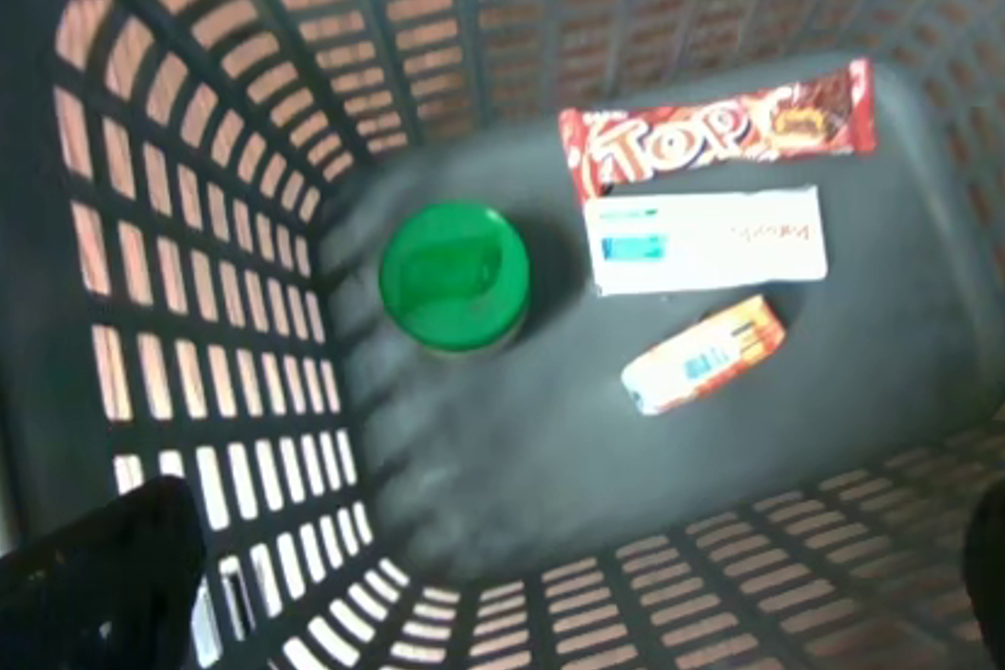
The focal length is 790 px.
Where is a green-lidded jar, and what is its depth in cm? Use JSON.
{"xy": [457, 256], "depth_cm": 34.7}
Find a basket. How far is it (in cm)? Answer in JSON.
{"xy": [246, 20], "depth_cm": 28.7}
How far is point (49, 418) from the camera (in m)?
0.18
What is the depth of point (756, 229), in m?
0.42
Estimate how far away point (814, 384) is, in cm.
42.7
